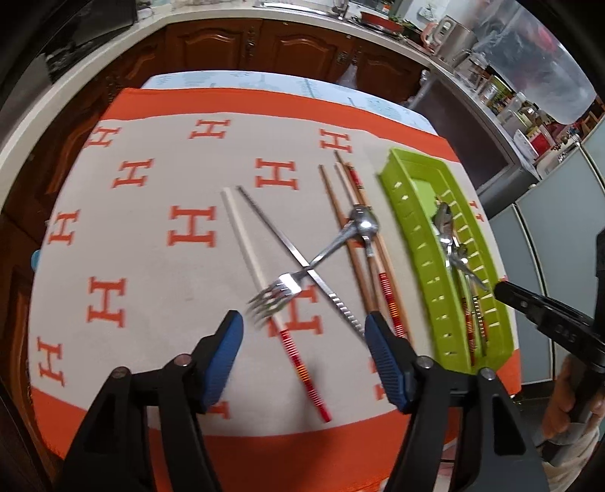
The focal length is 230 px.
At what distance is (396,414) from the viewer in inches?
6.92

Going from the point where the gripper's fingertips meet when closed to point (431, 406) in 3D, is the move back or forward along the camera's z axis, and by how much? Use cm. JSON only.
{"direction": "back", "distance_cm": 7.8}

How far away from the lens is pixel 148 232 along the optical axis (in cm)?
18.9

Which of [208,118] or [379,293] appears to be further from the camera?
[208,118]

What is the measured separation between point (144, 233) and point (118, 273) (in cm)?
4.7

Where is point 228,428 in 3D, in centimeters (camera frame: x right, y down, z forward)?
(-5.8, 13.7, 14.2)

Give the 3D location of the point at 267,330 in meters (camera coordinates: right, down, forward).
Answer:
(-0.028, 0.061, 0.184)

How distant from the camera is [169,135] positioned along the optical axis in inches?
9.45

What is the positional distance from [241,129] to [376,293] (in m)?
0.26

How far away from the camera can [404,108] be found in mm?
452

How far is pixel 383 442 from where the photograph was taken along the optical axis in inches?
6.35

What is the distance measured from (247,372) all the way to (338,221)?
172mm

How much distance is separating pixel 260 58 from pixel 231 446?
105.6cm

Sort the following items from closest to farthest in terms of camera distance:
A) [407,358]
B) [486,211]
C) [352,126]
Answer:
[407,358] → [352,126] → [486,211]

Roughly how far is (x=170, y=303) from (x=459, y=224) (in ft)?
1.20

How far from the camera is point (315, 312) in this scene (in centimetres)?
20.0

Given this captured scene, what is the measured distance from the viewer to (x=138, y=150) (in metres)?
0.22

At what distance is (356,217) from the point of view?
0.786ft

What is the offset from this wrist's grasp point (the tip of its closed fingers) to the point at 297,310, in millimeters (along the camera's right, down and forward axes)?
(-3, 12, 66)

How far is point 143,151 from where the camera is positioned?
22.2 centimetres

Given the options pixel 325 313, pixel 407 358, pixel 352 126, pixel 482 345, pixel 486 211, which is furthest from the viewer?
pixel 486 211

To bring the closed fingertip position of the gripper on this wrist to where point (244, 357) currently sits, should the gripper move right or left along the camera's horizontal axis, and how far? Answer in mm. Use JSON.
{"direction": "left", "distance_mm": 46}

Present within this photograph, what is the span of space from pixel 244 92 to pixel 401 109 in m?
0.38

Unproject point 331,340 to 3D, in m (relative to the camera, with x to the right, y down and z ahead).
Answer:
(0.026, 0.073, 0.193)

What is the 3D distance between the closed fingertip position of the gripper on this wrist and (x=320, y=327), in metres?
0.07

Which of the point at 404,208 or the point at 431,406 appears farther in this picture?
the point at 404,208

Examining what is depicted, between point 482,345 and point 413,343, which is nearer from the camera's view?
point 413,343
